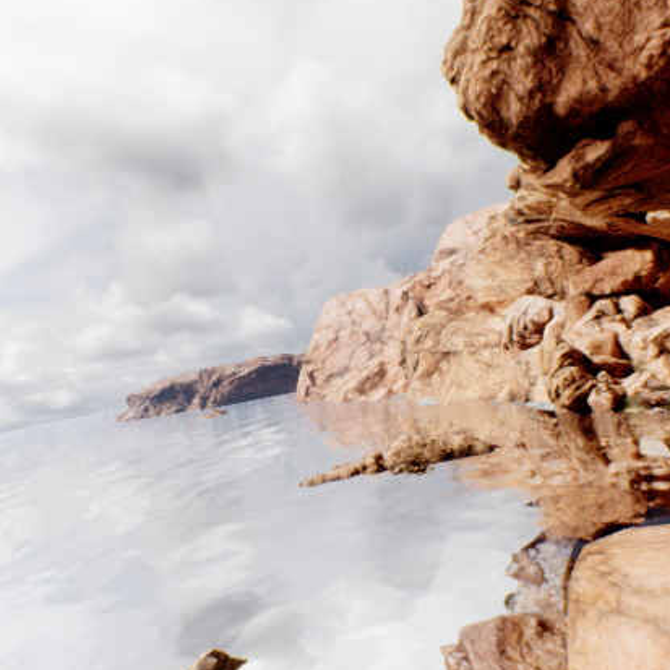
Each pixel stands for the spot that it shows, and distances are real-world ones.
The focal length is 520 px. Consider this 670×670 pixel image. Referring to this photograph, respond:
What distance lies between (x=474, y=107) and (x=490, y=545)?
25.6 metres

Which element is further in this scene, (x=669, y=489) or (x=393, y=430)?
(x=393, y=430)

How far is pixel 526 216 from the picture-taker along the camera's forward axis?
249 ft

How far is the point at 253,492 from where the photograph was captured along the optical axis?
45.7 meters

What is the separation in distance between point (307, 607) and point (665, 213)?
45.1m

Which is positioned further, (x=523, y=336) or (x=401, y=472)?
(x=523, y=336)

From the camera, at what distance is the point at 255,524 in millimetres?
35854

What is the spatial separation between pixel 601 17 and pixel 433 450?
31.2 metres

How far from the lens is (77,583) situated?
3002cm

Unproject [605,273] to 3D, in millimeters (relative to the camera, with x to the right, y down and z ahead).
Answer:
(31629, -6923, 64492)

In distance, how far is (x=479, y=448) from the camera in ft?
149

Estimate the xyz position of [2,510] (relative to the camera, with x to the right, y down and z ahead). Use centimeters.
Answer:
(-4057, 2146, 5900)

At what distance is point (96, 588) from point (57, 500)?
36.4 metres

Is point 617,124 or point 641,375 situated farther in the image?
point 641,375

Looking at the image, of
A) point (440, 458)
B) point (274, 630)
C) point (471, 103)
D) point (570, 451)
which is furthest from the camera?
point (440, 458)

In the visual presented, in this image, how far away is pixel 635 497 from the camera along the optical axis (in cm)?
2916

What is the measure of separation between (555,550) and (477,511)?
7094 millimetres

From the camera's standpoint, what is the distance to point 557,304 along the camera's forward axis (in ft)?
241

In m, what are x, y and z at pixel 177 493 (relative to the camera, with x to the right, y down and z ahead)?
(-16.10, 16.29, 50.68)

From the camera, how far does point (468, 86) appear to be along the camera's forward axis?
113 feet

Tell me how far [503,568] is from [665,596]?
65.7 ft

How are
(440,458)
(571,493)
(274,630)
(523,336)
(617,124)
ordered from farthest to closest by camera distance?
(523,336) > (440,458) > (571,493) > (617,124) > (274,630)

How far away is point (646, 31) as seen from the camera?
2512cm
